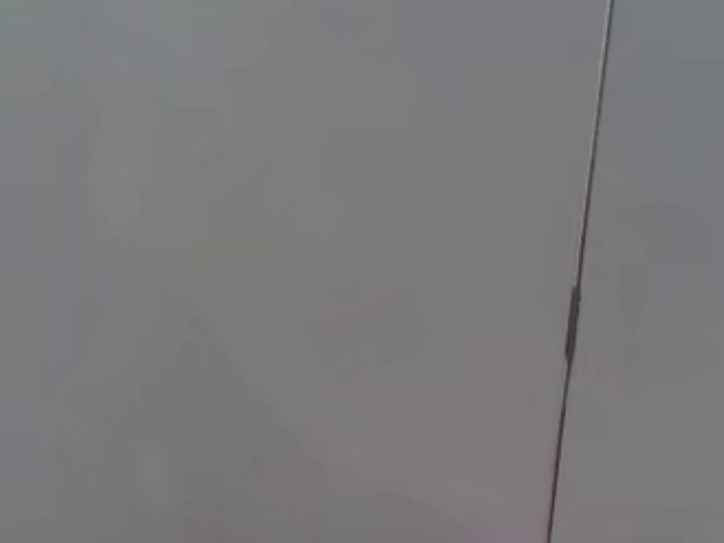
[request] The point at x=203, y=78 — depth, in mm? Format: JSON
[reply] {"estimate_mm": 772}
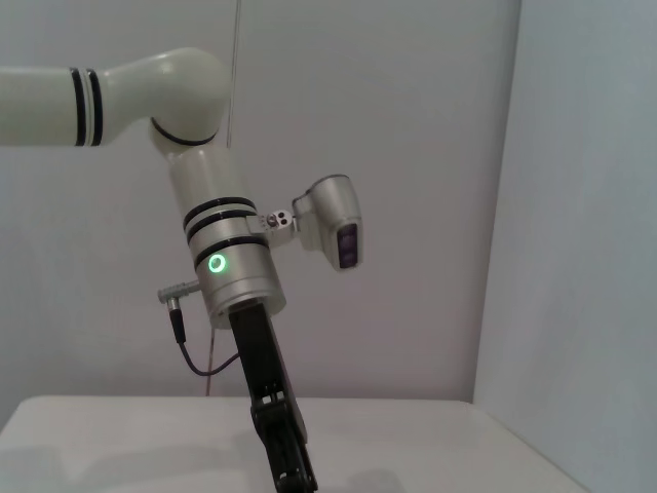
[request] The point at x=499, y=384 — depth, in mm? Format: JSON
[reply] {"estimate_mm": 804}
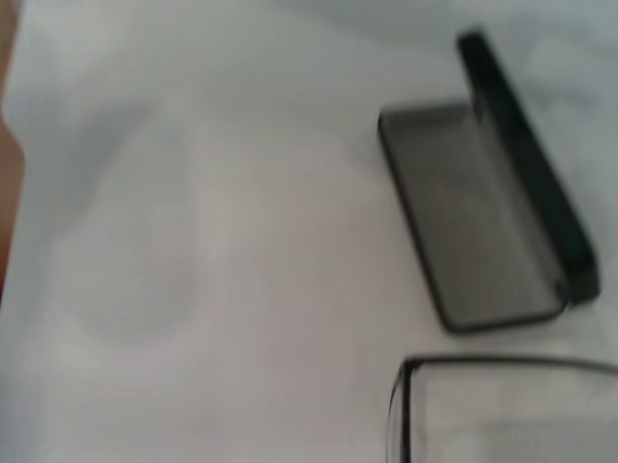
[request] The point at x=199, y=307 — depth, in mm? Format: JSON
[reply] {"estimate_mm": 344}
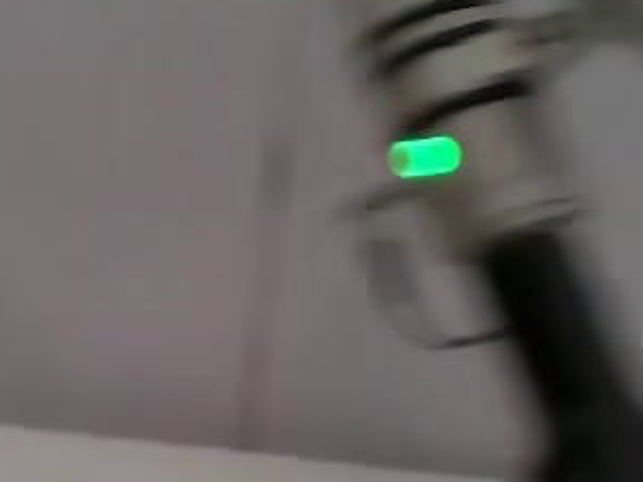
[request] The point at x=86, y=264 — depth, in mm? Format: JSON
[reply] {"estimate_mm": 799}
